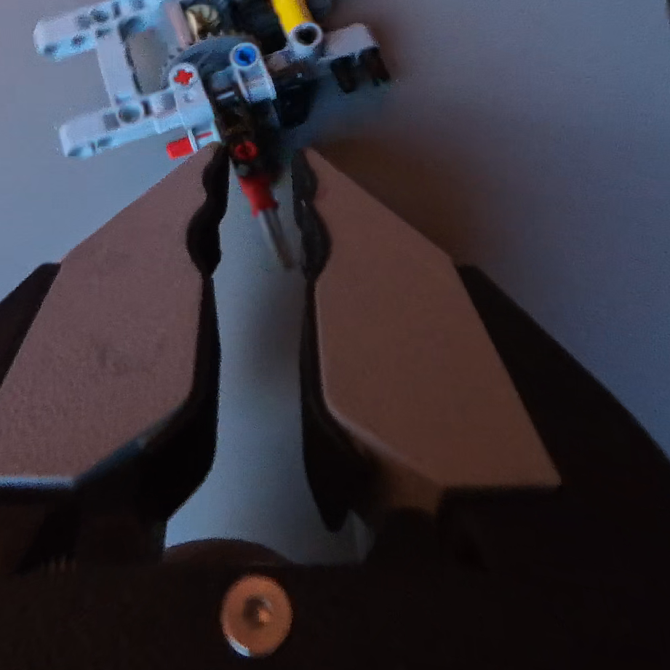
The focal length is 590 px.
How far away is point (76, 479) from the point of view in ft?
0.216

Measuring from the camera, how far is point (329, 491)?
0.083m

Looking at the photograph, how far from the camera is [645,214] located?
147 millimetres

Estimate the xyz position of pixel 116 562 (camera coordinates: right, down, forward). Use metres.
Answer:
(-0.022, 0.021, 0.060)

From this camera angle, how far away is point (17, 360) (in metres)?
0.076

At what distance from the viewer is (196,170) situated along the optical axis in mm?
112

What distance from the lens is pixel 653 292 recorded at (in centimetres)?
14.7

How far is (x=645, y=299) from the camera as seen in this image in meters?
0.147

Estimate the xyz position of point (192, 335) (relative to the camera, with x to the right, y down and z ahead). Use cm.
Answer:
(-2.0, -0.1, 8.2)

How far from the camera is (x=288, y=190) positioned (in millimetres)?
155

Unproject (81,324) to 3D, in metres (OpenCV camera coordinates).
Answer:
(-0.037, -0.002, 0.081)

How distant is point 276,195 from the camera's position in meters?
0.155
